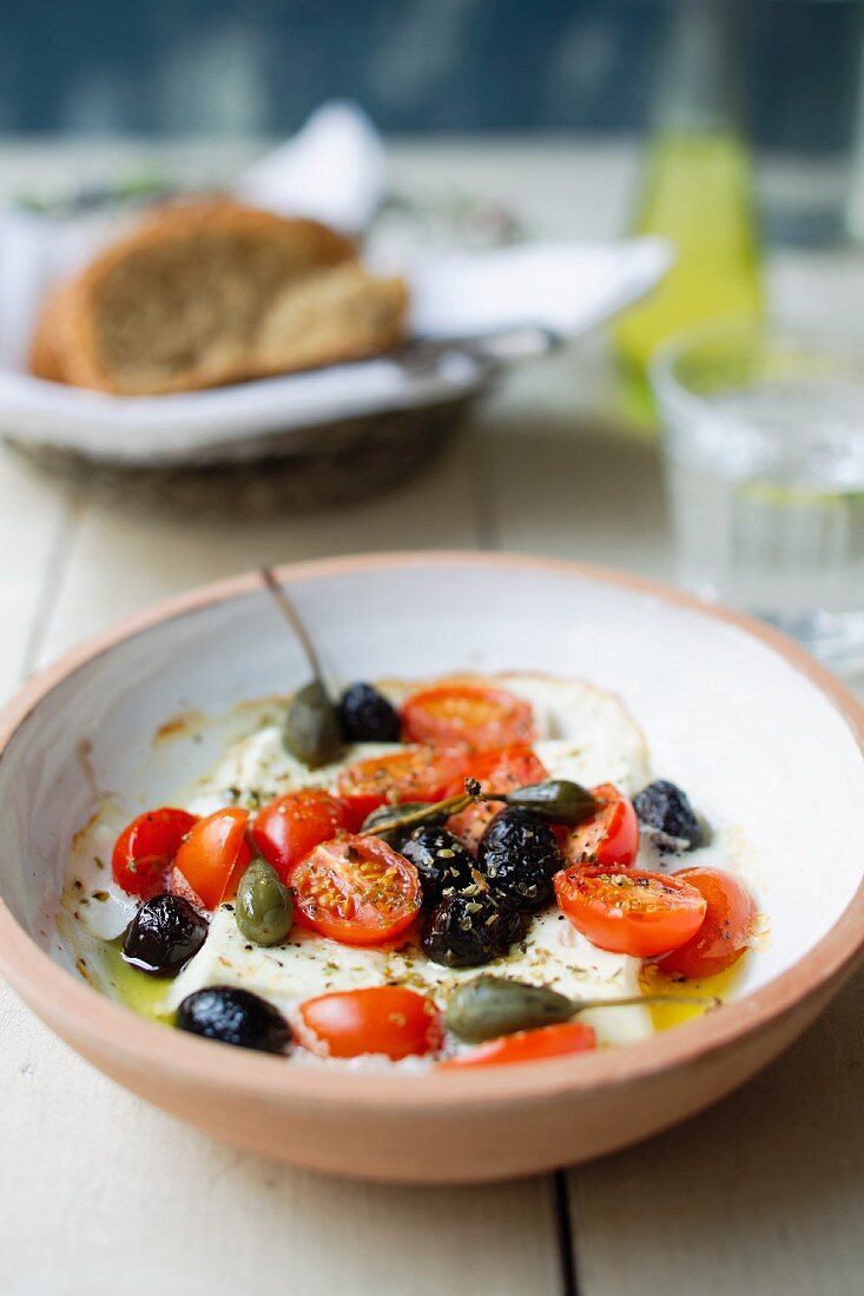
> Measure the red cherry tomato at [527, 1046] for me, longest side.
~3.3 centimetres
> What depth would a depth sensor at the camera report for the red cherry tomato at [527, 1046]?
~45.1 centimetres
